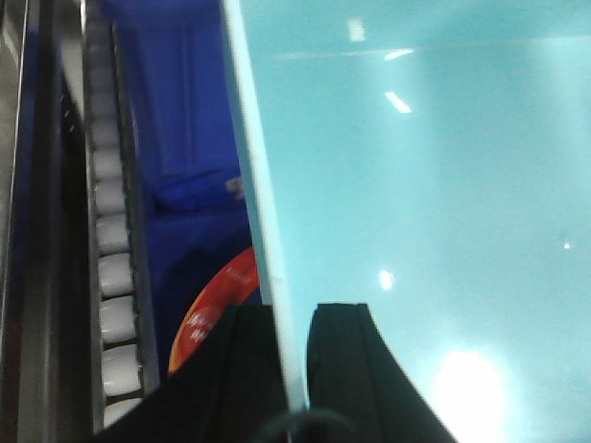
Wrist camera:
When the point at (140, 152) and the point at (507, 86) are compared by distance to the camera, the closer is the point at (507, 86).
The distance from the camera to the point at (301, 219) is 8.8 in.
The point at (17, 160) and the point at (516, 117) differ in depth, and the closer of them is the point at (516, 117).
The point at (135, 169) has a depth from the camera of 16.3 in.
In camera coordinates, the point at (281, 110) has a depth of 9.3 in.
A straight line from the point at (281, 110) to the point at (17, 160) would be 9.9 in long.
